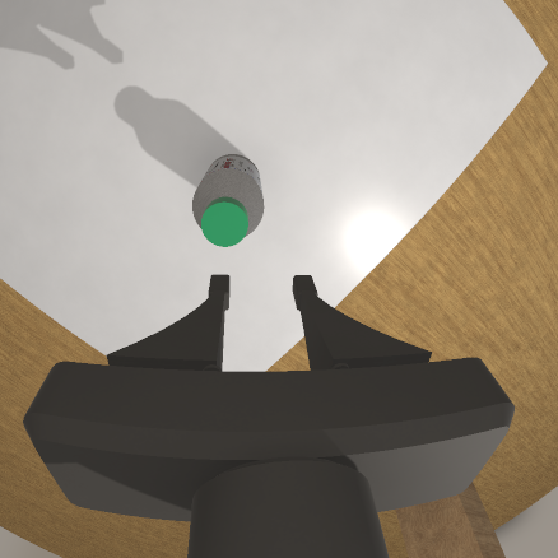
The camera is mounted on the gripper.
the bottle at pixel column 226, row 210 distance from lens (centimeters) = 22.4
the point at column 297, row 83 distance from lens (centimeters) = 30.8
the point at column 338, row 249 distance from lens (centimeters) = 38.9
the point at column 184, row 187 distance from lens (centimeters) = 34.6
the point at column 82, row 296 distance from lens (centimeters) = 39.2
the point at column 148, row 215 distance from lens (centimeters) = 35.6
